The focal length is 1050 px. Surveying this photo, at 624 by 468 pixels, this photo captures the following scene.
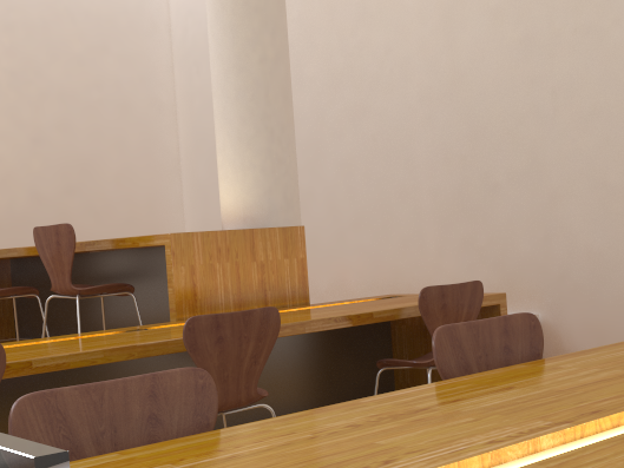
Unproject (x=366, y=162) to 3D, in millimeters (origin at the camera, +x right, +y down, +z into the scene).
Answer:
(378, -499, 7250)

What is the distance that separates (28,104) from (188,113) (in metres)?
1.34

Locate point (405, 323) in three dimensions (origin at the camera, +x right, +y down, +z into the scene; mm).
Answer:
(469, 450, 5230)

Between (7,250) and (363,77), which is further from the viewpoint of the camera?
(363,77)

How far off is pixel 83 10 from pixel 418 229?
135 inches

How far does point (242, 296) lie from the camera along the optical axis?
478 cm

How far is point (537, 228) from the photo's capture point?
243 inches

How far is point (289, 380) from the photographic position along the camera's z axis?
192 inches

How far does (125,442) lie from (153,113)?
23.8 ft

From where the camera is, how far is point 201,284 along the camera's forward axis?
4.64 metres

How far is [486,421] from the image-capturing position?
5.31 feet

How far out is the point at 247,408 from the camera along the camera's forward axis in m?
3.54

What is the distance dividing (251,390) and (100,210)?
17.1ft

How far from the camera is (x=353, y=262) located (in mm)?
7401

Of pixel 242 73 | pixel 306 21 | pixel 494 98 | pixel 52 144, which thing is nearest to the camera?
pixel 242 73

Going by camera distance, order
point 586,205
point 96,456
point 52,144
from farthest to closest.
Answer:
1. point 52,144
2. point 586,205
3. point 96,456

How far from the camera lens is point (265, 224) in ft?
18.0

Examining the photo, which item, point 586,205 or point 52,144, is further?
point 52,144

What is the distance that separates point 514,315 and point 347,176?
495 centimetres

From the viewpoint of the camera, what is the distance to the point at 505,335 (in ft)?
8.07

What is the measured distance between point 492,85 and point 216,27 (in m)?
1.82

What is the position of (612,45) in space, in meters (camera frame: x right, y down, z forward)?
(1.67, -1.05, 5.71)

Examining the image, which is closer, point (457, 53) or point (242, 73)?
point (242, 73)
